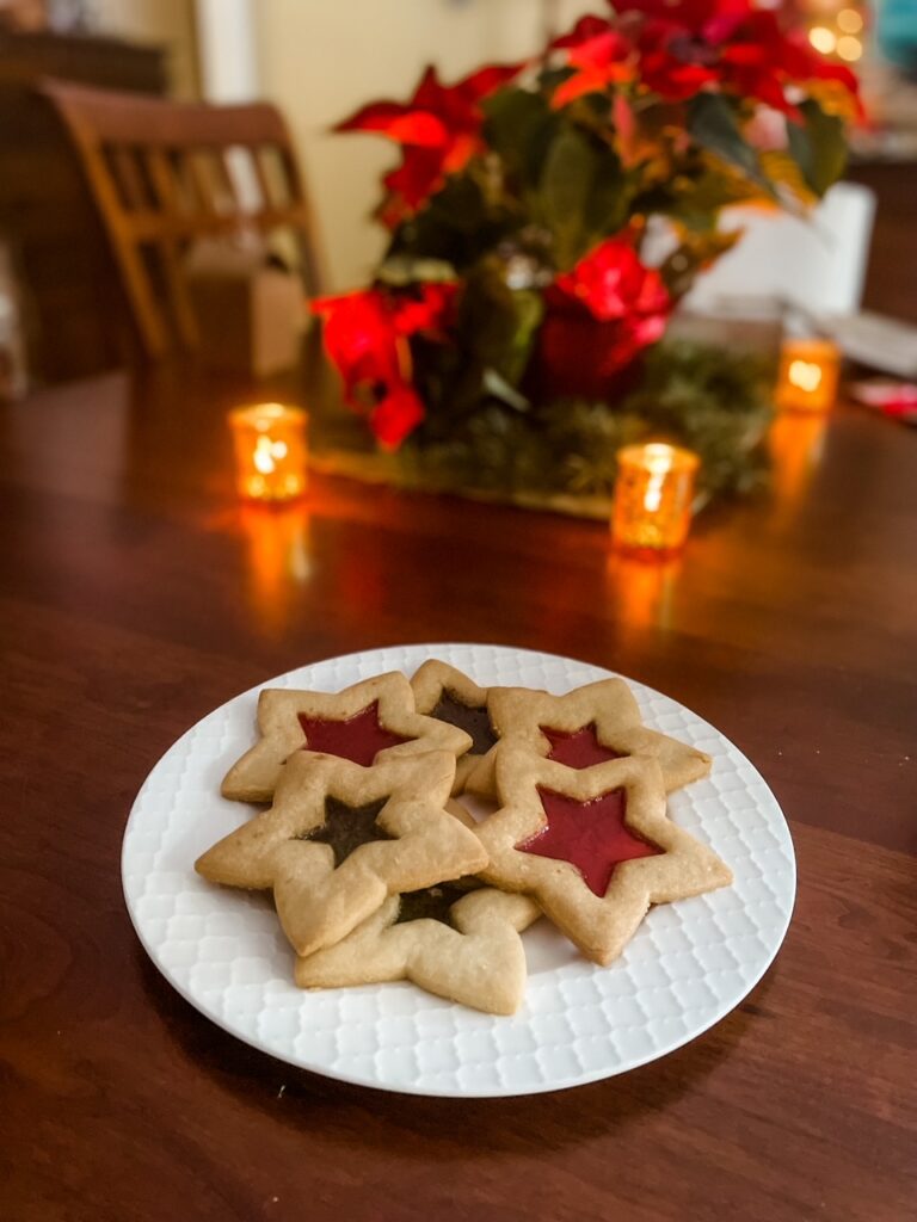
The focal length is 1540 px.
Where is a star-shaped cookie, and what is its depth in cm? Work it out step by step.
Pixel: (346, 843)
Edge pixels: (211, 881), (451, 815)
Size in pixels = sqrt((451 - 211)**2 + (881 - 815)**2) = 249 px
Real size ~ 8.1 cm
Distance = focal length * real size / size in pixels = 1540 * 8.1 / 249 = 50.1 cm
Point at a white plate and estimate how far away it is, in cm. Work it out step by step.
Pixel: (429, 1026)
Edge pixels: (131, 905), (781, 933)
Size in pixels = sqrt((781 - 131)**2 + (933 - 905)**2) = 651 px
Real size ~ 20.5 cm
Distance = focal length * real size / size in pixels = 1540 * 20.5 / 651 = 48.5 cm
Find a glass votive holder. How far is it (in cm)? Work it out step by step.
Pixel: (653, 499)
Edge pixels: (642, 556), (663, 443)
Size in pixels = sqrt((663 - 642)**2 + (556 - 443)**2) = 115 px
Real size ~ 6.1 cm
Distance = focal length * real size / size in pixels = 1540 * 6.1 / 115 = 81.7 cm
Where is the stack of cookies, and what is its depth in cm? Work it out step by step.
Pixel: (435, 855)
Edge pixels: (199, 858), (706, 847)
Size in pixels = sqrt((706 - 199)**2 + (858 - 847)**2) = 507 px
Real size ~ 16.9 cm
Distance = focal length * real size / size in pixels = 1540 * 16.9 / 507 = 51.3 cm
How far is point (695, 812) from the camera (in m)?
0.551
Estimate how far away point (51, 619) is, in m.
0.726
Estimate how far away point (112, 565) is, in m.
0.791
